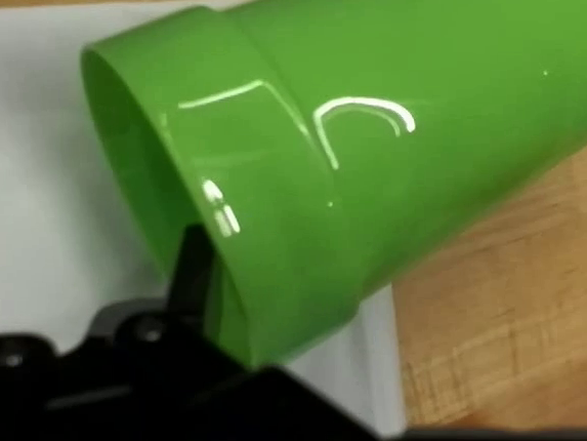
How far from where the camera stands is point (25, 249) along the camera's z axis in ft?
0.71

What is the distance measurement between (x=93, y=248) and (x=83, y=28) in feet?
0.21

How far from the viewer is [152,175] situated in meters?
0.21

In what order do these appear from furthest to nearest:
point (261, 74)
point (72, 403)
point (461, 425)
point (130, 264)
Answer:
point (461, 425) → point (130, 264) → point (261, 74) → point (72, 403)

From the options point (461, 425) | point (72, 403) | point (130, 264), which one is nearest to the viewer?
point (72, 403)

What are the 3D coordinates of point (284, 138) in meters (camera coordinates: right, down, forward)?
(-0.002, -0.016, 0.151)

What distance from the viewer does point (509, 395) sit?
0.883 feet

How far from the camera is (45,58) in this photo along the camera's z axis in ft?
0.69

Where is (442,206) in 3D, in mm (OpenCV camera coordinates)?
(34, -3, 174)

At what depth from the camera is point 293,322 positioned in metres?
0.16

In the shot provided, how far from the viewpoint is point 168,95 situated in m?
0.15

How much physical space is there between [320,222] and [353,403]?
0.343 ft

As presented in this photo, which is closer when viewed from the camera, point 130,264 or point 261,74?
point 261,74

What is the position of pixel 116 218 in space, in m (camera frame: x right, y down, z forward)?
(-0.053, -0.001, 0.223)

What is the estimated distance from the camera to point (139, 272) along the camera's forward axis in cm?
22.7

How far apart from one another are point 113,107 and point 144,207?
0.03 meters

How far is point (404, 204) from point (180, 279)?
57mm

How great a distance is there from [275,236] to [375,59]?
0.05 meters

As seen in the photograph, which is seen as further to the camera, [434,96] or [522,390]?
[522,390]

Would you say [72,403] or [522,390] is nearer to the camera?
[72,403]

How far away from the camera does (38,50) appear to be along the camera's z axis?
0.21m

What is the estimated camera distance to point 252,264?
0.491ft

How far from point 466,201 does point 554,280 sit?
10.8 cm
